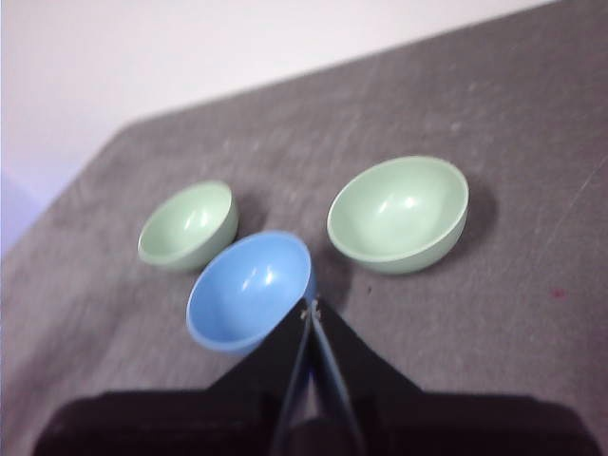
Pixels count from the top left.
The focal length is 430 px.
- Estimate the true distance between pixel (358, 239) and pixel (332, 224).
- They're about 1.5 inches apart.
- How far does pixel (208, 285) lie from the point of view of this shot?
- It's 18.2 inches away.
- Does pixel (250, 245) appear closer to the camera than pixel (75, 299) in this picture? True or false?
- True
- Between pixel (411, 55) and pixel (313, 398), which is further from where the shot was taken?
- Pixel (411, 55) is more distant.
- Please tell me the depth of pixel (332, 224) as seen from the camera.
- That's 16.9 inches.
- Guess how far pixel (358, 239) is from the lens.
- Roughly 17.7 inches.
